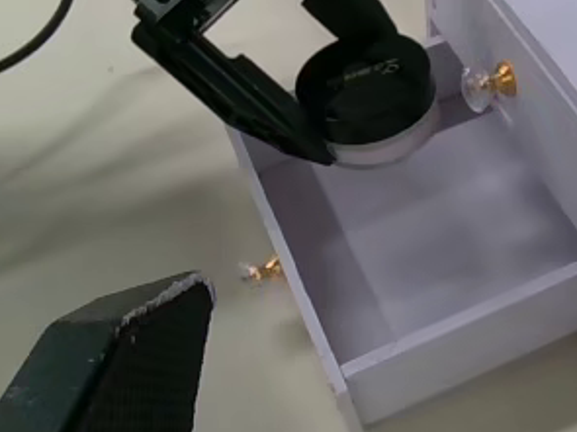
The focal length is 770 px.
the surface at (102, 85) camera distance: 0.452 m.
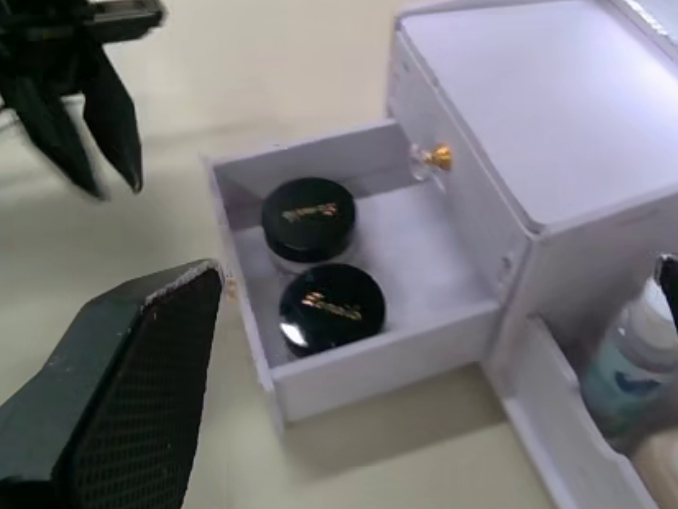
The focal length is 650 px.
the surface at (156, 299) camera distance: 0.081 m.
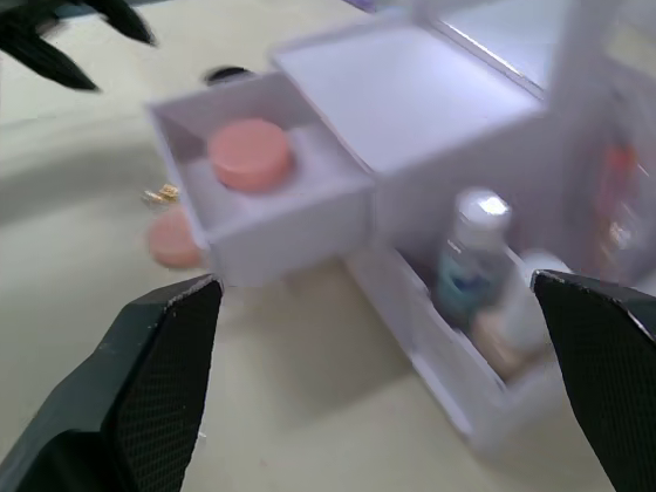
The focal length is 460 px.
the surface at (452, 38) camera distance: 0.341 m.
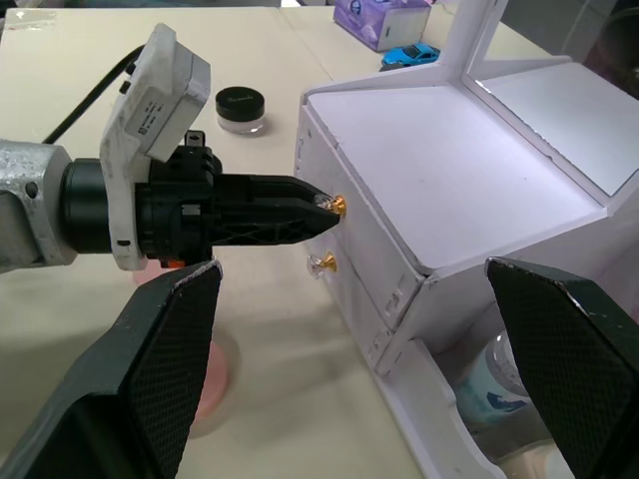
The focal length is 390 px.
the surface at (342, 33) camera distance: 0.625 m.
